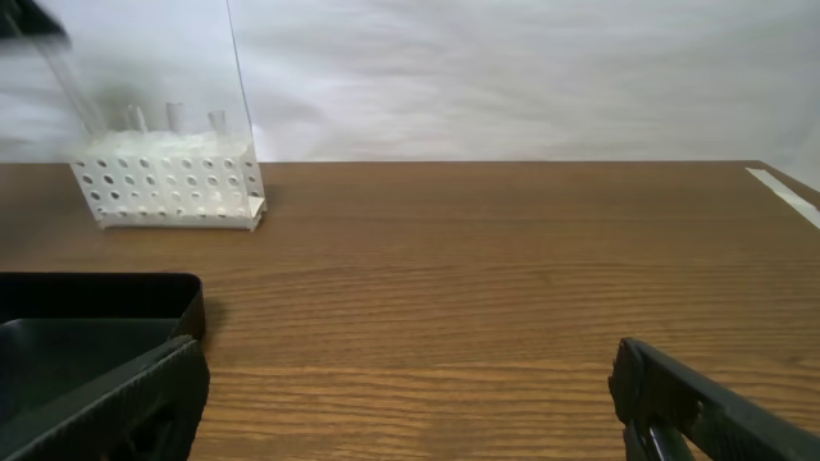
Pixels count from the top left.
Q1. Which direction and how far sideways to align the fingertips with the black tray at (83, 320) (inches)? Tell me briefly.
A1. From here, 11.0 in left.

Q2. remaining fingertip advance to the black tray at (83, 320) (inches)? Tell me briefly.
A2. The black tray at (83, 320): 6.2 in.

